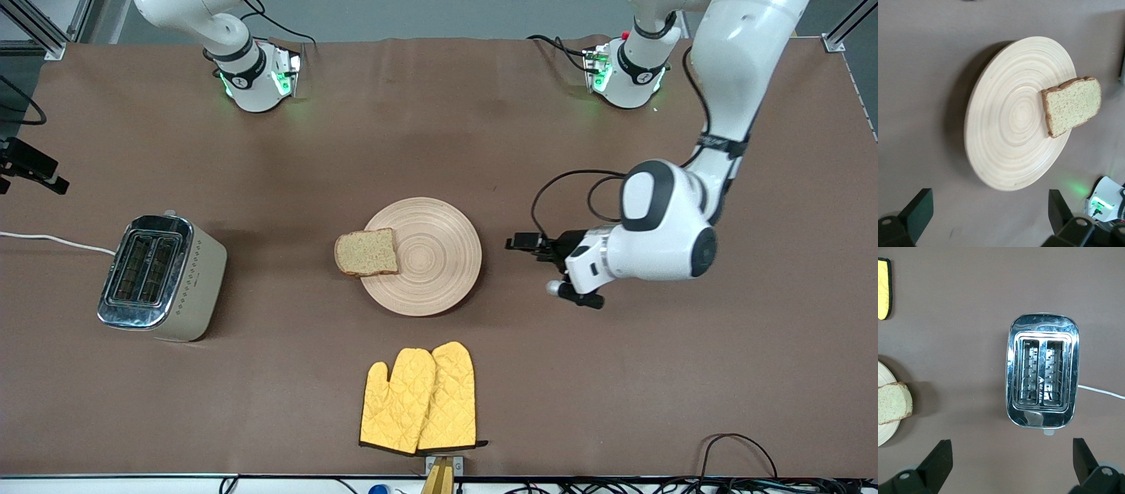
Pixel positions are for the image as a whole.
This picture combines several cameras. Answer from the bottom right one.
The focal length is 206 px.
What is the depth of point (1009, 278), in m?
0.607
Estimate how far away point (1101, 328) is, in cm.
59.9
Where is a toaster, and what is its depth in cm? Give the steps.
Position in the image: (1043, 378)
Endpoints: (1041, 427), (1043, 313)
Apparent size = √((1043 − 1041)² + (427 − 313)²) = 114 px
True size ≈ 24.2 cm
Depth = focal length × true size ÷ apparent size = 206 × 24.2 ÷ 114 = 43.7 cm
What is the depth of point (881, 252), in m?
0.625
